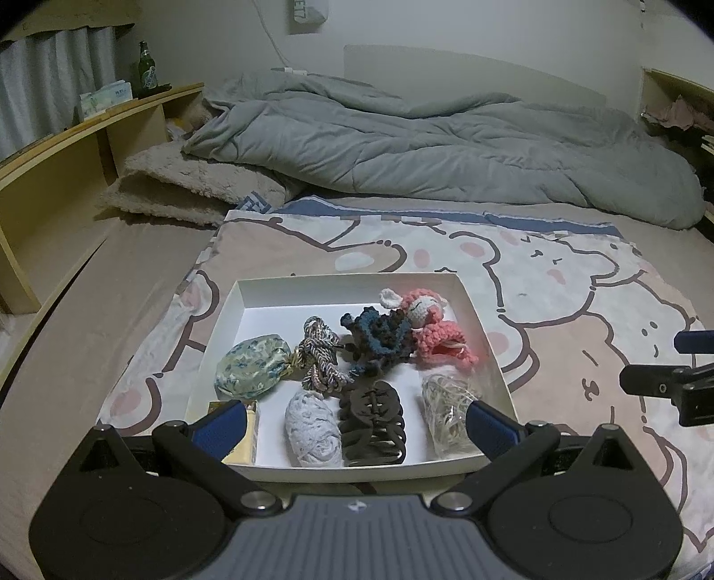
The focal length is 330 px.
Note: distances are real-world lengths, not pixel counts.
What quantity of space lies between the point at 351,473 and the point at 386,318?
0.585ft

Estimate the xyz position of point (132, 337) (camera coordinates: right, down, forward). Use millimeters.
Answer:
(-344, 16, 429)

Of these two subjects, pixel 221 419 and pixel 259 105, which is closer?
pixel 221 419

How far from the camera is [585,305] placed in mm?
467

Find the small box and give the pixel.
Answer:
(246,443)

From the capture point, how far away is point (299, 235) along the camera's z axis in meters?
0.591

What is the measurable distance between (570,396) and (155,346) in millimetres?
534

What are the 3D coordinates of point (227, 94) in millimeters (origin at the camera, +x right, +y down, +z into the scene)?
(-365, -653, 721)

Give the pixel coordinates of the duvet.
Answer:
[424,147]

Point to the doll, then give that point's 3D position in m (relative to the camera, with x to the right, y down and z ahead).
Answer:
(434, 328), at (0.086, 0.002, 0.366)

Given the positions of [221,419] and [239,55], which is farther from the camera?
[239,55]

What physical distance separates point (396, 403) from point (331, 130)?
705mm

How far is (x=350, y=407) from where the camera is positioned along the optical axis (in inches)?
11.53

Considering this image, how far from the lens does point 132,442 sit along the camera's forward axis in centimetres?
8.1

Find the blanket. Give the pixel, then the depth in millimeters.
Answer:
(558, 286), 502 millimeters

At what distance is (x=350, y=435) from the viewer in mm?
293

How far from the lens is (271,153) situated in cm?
65.5

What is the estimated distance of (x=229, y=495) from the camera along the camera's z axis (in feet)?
0.201

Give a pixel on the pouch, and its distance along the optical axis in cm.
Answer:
(251,366), 34.8 cm

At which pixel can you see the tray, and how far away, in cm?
(477, 343), 37.9 cm

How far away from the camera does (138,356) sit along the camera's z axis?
0.370 m

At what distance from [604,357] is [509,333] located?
0.159 meters

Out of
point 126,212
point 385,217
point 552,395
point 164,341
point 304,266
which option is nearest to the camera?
point 552,395
